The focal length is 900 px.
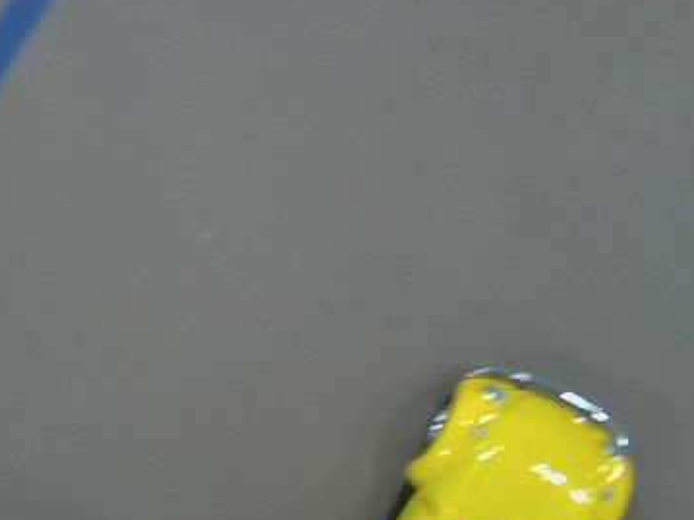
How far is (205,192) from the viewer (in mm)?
229

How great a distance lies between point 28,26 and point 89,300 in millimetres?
72

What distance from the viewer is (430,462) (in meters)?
0.224

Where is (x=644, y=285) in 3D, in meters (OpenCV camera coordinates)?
(0.074, 0.007, 0.236)

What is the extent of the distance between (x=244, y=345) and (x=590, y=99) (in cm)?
10.6

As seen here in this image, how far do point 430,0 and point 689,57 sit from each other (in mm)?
65

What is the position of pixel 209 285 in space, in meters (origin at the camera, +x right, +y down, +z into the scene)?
(-0.035, 0.006, 0.226)

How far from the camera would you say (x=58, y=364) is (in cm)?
21.9

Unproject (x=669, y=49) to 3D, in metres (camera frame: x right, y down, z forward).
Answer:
(0.079, -0.052, 0.235)

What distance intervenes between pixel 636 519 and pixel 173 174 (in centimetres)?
14.8

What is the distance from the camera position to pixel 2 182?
0.220 meters

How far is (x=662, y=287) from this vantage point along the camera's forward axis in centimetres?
23.6

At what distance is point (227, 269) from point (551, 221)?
0.083 metres

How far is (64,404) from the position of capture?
0.219 meters

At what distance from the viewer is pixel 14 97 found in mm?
222

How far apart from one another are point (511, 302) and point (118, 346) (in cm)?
10.0

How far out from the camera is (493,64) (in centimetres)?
23.3

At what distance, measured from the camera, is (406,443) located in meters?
0.232
